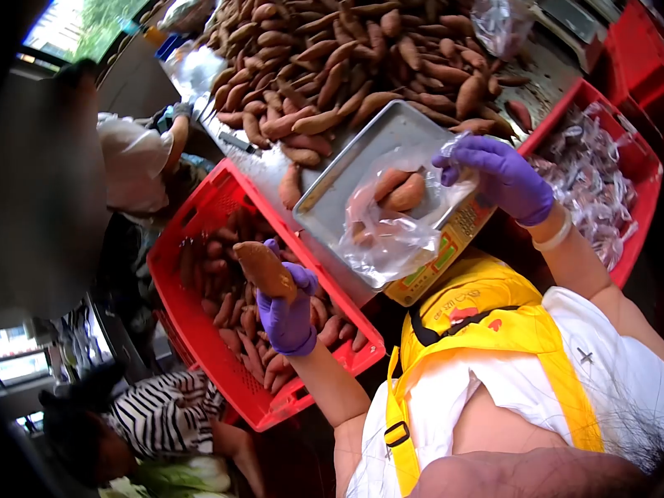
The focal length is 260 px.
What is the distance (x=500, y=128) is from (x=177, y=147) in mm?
887

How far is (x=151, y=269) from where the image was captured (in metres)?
0.660

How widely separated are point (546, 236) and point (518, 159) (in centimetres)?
11.5

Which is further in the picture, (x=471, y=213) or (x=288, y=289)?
(x=471, y=213)

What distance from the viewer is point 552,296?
221mm

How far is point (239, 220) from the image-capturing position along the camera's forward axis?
2.538 feet

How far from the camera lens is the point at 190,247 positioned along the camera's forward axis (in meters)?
0.711

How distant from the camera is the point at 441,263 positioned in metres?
0.519

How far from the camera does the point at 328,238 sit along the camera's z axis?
1.692 ft

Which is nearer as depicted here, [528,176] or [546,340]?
[546,340]

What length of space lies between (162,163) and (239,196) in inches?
10.16

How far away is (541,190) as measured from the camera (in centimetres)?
19.9

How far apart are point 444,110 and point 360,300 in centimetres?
52.3

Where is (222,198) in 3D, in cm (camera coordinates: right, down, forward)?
(-33.9, -15.3, 72.5)

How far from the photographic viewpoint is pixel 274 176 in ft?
2.199

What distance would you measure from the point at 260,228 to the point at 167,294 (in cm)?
37.3

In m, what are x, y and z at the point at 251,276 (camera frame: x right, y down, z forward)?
(-0.085, 0.029, 0.258)

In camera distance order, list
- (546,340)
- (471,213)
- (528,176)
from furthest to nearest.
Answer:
(471,213) > (528,176) > (546,340)

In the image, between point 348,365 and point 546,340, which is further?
point 348,365

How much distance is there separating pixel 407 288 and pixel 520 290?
0.239 m

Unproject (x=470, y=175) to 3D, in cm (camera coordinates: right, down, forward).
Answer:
(16.4, -8.9, 26.3)

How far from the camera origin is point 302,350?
1.187ft

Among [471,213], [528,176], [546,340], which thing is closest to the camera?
[546,340]
